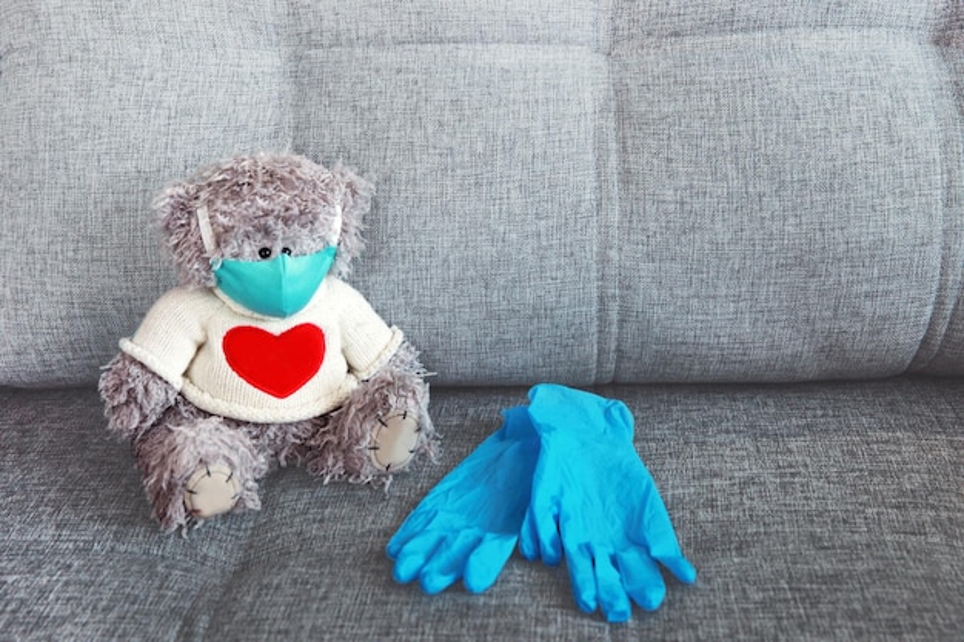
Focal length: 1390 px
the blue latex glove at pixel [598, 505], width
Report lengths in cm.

roughly 11.4 centimeters

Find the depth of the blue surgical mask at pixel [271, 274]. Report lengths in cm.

About 113.3 centimeters.

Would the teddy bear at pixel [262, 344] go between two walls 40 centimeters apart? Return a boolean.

True

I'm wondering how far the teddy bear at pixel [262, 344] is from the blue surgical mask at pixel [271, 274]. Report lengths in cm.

It's about 7.2 centimeters.

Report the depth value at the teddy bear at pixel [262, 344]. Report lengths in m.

Roughly 1.174 meters from the viewpoint.

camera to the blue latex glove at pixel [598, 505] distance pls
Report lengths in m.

I'd estimate 1.130 meters.

